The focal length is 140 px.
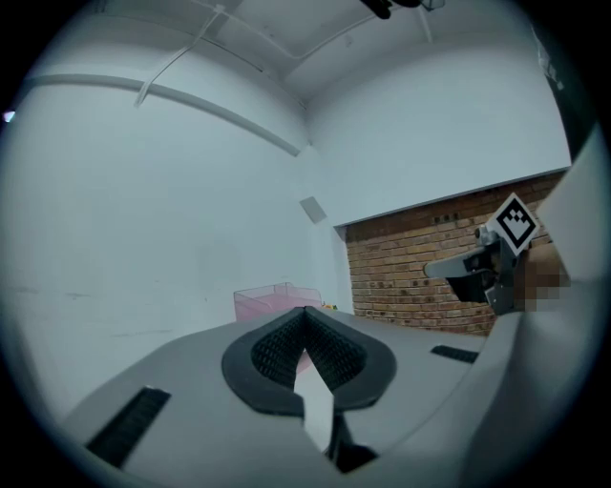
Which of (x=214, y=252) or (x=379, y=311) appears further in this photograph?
(x=379, y=311)

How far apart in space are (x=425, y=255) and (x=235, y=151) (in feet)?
4.523

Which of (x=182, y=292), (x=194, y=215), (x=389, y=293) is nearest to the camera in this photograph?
(x=182, y=292)

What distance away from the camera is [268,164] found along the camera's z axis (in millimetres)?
926

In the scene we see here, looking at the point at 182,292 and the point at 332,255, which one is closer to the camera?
the point at 182,292

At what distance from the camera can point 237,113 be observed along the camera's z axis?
27.46 inches

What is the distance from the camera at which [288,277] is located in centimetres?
88.9

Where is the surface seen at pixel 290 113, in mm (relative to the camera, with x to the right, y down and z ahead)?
(-128, -1252, 1130)

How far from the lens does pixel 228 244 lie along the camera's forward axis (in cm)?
65.2

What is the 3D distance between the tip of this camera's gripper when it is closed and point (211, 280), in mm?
628

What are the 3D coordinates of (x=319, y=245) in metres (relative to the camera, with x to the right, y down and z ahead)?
(0.121, 0.030, 1.124)

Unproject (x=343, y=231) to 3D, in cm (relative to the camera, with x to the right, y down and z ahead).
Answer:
(33.1, -8.9, 118.7)

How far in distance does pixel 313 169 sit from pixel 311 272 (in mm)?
804

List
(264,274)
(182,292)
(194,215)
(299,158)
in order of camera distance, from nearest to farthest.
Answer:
1. (182,292)
2. (194,215)
3. (264,274)
4. (299,158)

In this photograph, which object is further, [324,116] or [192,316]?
[324,116]

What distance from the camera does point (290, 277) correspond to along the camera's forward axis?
2.963 feet

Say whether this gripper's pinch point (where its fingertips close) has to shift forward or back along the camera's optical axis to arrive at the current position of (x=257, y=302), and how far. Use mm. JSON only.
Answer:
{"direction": "forward", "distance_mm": 316}

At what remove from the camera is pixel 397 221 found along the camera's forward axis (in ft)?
3.018

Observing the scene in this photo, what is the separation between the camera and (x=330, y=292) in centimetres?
102.8

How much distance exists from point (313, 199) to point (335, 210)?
19.2cm

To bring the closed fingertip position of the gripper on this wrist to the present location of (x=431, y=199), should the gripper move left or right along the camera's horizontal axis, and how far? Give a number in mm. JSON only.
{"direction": "right", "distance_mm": 740}

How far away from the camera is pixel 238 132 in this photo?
0.765 m

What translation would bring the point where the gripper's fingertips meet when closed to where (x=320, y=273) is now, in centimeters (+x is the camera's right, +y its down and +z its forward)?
(11.9, 19.2, 98.7)

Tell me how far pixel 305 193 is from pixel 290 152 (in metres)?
0.417

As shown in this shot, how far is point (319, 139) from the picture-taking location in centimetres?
120.5

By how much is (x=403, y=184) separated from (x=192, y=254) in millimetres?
1206

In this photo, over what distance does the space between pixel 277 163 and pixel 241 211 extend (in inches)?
20.19
